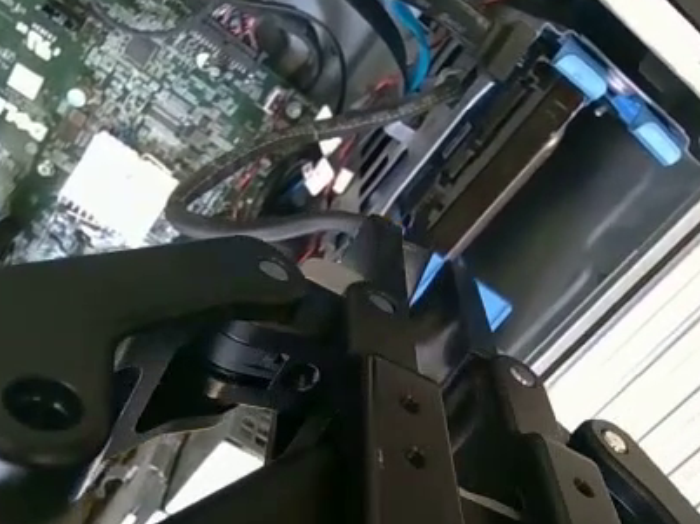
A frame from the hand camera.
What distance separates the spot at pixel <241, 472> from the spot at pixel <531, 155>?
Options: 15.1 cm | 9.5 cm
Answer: 15.1 cm
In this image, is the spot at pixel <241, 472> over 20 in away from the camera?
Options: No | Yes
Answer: No
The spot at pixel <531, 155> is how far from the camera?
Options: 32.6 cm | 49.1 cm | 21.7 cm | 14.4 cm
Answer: 21.7 cm
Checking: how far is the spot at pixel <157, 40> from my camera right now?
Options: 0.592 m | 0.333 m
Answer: 0.333 m
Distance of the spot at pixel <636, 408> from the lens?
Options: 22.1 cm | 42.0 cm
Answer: 42.0 cm
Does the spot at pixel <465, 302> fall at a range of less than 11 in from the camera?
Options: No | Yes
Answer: Yes
